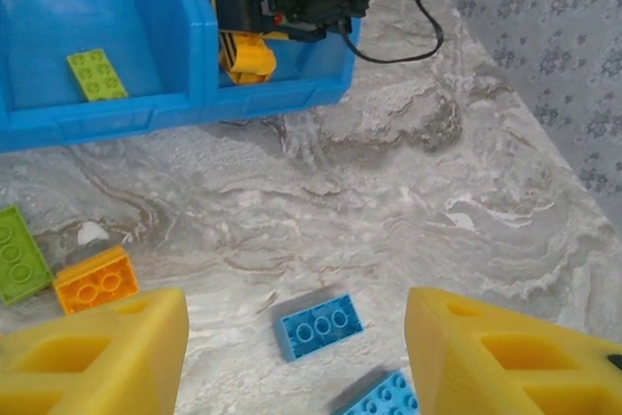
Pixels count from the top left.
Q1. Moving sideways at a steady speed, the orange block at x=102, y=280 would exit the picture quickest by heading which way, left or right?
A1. Left.

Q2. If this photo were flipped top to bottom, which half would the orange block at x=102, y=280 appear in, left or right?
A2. Left.

